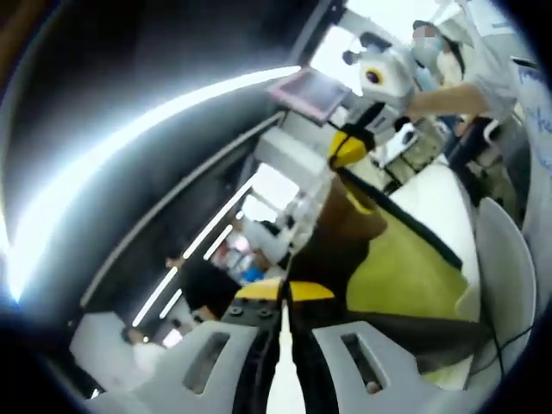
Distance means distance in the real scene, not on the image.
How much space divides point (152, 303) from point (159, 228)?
2.28 metres

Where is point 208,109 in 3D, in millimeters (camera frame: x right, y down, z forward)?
(-1204, -1491, 2492)

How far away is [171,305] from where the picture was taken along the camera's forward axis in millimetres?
4257

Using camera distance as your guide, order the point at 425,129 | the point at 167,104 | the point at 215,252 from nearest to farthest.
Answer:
1. the point at 167,104
2. the point at 425,129
3. the point at 215,252

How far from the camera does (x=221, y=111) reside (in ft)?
9.16

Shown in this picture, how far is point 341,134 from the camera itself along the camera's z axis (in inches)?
8.97

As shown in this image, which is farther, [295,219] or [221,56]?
[295,219]

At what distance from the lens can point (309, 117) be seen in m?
0.76

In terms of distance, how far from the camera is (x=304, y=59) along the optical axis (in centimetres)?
345.3

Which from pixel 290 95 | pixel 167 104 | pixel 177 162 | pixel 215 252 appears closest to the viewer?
pixel 290 95

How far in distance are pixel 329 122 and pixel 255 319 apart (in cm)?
111.3

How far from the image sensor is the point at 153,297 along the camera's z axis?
130.38 inches

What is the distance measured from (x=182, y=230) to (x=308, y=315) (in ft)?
14.48

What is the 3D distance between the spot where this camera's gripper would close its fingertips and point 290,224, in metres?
3.22

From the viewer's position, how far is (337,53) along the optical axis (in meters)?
3.09

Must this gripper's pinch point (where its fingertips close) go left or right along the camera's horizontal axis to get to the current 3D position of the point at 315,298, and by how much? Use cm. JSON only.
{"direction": "right", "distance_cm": 1.8}

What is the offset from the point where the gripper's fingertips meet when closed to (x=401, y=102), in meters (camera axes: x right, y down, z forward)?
(0.160, -0.185, 0.056)

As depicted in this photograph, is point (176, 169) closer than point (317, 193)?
Yes

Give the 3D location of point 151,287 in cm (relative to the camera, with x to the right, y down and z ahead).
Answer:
(-328.5, 209.2, 333.0)

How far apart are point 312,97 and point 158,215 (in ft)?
9.05

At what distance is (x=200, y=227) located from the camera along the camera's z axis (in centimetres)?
452.5

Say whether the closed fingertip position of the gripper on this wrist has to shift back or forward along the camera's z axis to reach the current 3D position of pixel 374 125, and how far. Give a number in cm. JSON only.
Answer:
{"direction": "forward", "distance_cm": 8.4}

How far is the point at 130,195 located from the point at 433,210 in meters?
3.02

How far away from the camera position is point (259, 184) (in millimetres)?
5637

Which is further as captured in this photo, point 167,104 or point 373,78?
point 167,104

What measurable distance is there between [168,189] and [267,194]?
3338mm

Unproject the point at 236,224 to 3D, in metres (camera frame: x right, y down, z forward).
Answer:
(-0.621, 0.282, 2.375)
